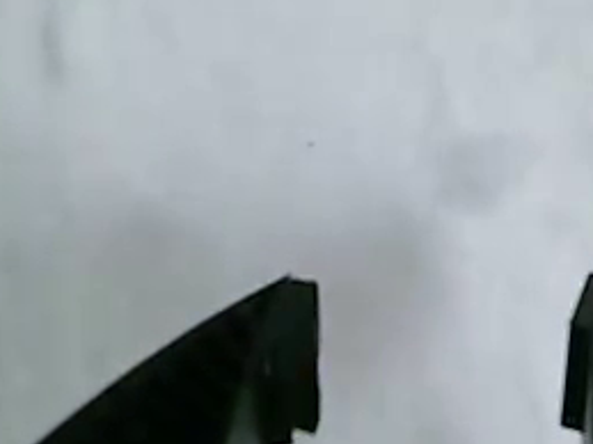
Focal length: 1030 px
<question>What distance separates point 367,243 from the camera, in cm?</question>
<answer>About 16.1 cm.</answer>
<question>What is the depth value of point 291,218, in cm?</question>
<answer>About 16.4 cm.</answer>
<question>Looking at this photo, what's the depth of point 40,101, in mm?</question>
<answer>About 174 mm.</answer>
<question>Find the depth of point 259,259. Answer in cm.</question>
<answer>About 16.4 cm.</answer>
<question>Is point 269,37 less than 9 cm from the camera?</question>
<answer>Nope.</answer>
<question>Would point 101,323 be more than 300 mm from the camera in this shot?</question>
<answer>Nope.</answer>
